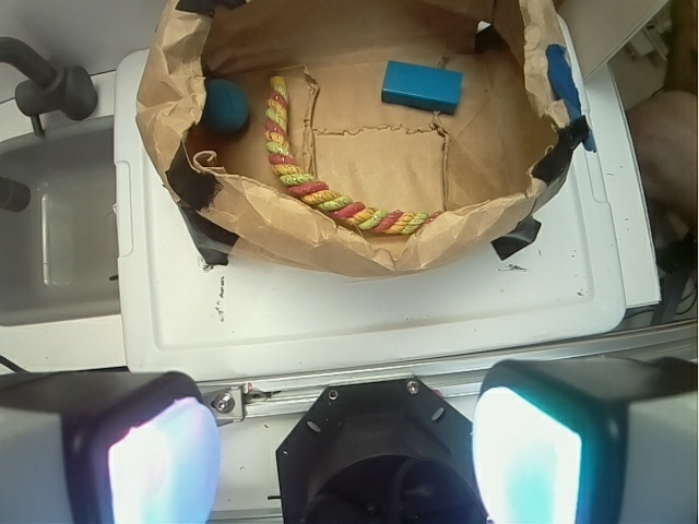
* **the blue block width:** 35 mm
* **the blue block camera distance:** 283 mm
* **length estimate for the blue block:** 62 mm
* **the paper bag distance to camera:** 168 mm
